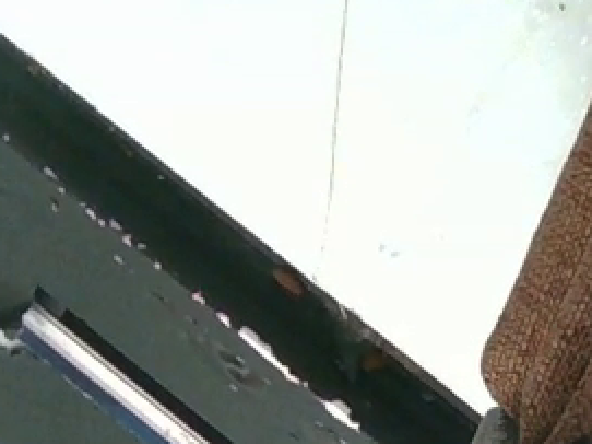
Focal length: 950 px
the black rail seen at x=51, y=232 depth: 274 millimetres
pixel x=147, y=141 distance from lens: 240 millimetres
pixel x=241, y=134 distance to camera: 222 millimetres
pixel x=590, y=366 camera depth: 127 millimetres
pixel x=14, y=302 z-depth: 298 millimetres
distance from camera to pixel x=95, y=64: 239 millimetres
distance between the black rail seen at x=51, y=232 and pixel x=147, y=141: 50 millimetres
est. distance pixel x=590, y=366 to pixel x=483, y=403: 90 millimetres
